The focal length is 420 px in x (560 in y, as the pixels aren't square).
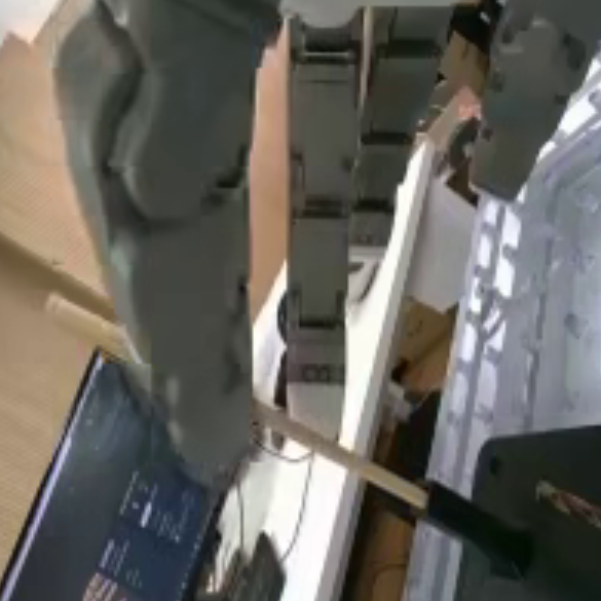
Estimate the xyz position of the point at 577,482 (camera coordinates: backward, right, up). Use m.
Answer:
(-0.139, 0.093, -0.046)

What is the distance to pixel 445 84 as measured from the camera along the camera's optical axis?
7.082 feet

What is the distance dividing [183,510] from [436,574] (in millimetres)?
668

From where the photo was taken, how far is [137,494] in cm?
77.9

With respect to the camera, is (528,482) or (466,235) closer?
(528,482)

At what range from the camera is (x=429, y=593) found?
207 mm

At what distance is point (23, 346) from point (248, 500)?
1969 millimetres

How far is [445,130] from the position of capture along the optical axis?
6.779 ft

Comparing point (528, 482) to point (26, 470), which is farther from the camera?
point (26, 470)

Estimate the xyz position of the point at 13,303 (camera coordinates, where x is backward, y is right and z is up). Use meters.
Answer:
(-2.356, -1.604, -0.013)

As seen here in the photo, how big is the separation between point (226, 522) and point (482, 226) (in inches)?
36.77

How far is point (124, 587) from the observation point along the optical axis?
74.6 centimetres

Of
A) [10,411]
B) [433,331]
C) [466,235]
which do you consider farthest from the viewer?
[10,411]

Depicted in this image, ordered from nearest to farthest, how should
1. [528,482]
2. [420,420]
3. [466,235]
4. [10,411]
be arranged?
[528,482]
[466,235]
[420,420]
[10,411]

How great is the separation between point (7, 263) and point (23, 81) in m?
0.76

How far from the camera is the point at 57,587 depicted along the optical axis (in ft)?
2.42

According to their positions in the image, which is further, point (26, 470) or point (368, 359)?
point (26, 470)

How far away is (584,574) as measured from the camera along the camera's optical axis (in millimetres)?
127

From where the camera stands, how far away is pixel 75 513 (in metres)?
0.76

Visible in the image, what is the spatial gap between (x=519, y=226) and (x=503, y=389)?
79 mm

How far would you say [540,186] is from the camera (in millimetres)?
240

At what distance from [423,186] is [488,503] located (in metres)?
0.53

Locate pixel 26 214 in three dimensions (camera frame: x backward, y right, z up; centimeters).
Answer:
(-217.7, -141.4, 33.5)
